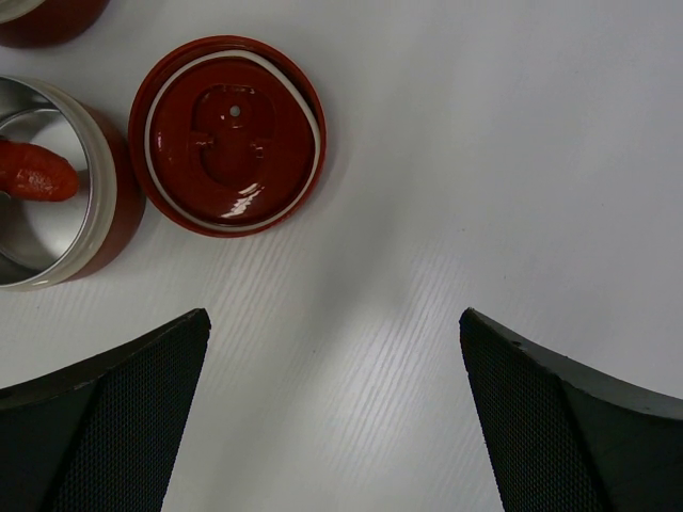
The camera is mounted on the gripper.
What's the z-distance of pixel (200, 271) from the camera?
Roughly 0.265 metres.
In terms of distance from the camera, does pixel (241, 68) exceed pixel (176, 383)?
Yes.
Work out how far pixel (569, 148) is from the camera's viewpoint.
Roughly 0.257 metres.
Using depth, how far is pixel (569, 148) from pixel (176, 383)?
Roughly 0.256 metres.
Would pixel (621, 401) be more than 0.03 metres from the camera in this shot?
Yes.
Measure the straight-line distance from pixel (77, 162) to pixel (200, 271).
Roughly 0.102 metres.
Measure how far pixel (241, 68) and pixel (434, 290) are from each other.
Roughly 0.178 metres.
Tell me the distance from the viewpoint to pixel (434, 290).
Roughly 0.264 metres.
